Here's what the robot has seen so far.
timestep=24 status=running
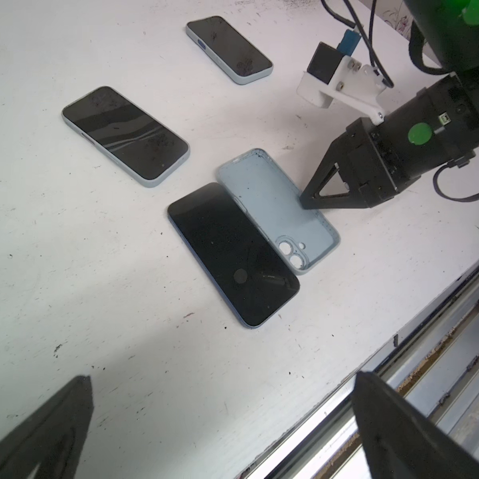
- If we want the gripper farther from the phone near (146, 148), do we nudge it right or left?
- Right.
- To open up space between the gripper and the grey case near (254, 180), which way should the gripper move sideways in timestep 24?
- Left.
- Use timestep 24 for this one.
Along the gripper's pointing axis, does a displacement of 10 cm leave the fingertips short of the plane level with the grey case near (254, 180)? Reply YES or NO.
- YES.
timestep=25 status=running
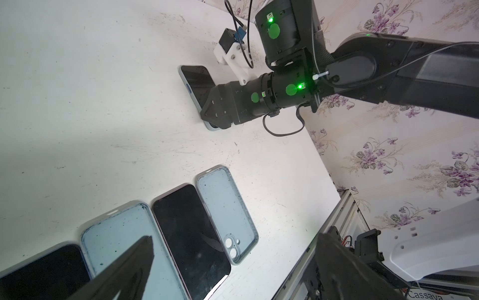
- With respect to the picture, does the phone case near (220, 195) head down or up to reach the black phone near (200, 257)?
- Down.
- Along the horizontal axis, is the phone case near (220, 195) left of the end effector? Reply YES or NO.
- YES.
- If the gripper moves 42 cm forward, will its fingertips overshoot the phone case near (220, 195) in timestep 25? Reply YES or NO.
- YES.
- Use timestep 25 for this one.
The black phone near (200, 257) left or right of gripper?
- Left.
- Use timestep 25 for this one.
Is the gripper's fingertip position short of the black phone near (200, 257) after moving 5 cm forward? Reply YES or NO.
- YES.
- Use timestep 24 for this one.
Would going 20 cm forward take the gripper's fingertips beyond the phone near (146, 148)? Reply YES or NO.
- NO.
